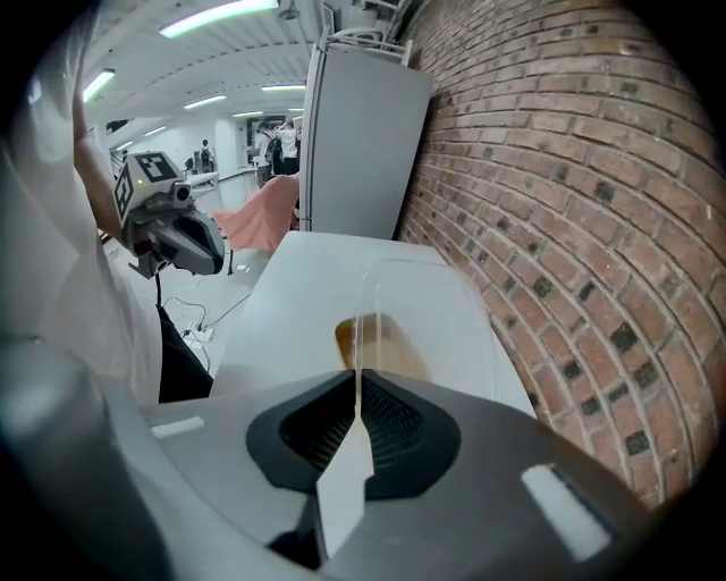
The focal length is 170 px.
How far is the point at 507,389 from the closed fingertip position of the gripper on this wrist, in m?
0.392

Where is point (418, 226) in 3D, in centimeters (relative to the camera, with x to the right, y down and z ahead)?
(29.5, -32.3, 85.7)

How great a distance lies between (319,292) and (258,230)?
1.136 metres

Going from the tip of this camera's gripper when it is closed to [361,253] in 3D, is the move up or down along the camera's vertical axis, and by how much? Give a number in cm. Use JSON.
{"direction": "up", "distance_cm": 16.5}

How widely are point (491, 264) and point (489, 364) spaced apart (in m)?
0.274

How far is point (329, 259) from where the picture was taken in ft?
1.690

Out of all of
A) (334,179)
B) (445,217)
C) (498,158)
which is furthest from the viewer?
(334,179)

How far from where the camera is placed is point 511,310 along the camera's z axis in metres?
0.351

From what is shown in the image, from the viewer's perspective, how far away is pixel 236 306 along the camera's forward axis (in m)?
1.187

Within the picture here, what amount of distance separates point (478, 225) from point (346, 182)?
0.643 meters

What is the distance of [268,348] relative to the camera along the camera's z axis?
0.277 m

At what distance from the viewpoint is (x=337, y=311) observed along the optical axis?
0.371 meters

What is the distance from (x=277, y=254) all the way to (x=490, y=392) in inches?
25.44

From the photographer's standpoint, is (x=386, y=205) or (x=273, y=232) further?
(x=273, y=232)

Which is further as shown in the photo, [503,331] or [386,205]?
[386,205]

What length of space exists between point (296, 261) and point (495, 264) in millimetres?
568

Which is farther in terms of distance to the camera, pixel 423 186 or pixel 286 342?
pixel 423 186

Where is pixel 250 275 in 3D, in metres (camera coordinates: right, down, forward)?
(-1.077, -0.115, 1.473)

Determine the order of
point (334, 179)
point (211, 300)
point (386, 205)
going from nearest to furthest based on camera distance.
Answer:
point (334, 179) < point (386, 205) < point (211, 300)

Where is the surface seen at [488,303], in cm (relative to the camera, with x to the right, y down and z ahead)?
(36.1, 4.7, 42.5)

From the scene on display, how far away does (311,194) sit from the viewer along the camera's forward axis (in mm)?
798

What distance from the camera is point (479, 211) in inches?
17.89

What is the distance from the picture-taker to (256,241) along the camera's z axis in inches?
49.23

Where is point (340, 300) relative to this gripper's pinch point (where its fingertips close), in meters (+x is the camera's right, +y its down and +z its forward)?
(-0.043, -0.023, 0.291)

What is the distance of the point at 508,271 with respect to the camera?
363 millimetres

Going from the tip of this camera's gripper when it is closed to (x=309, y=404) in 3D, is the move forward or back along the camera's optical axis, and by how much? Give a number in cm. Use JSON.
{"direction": "back", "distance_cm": 3.9}

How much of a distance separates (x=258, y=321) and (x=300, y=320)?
8.7 cm
